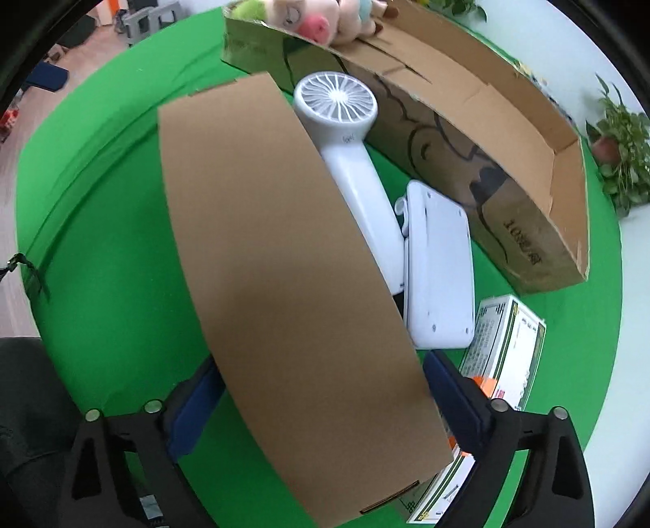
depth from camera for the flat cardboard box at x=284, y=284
approximately 96 mm
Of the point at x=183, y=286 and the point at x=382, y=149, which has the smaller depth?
the point at x=183, y=286
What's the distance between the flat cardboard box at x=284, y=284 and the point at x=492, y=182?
approximately 150 mm
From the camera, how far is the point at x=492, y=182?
approximately 135 mm
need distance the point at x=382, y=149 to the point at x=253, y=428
approximately 202 mm
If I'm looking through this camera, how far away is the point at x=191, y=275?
approximately 91 mm
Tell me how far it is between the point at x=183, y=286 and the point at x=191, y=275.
approximately 69 mm
